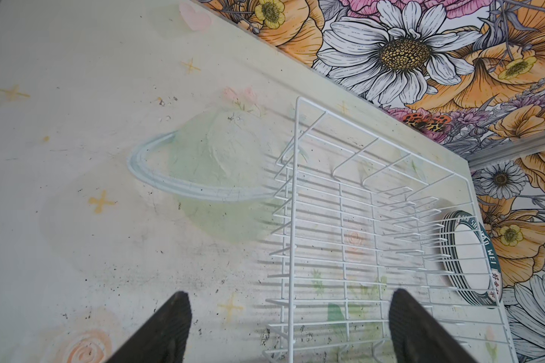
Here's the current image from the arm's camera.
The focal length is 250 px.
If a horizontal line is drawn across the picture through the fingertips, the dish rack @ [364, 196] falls above it.
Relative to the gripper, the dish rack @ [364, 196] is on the right.
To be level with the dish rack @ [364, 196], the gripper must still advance 0.366 m.
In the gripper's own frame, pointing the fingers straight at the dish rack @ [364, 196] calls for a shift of 0.153 m to the right and 0.199 m down.
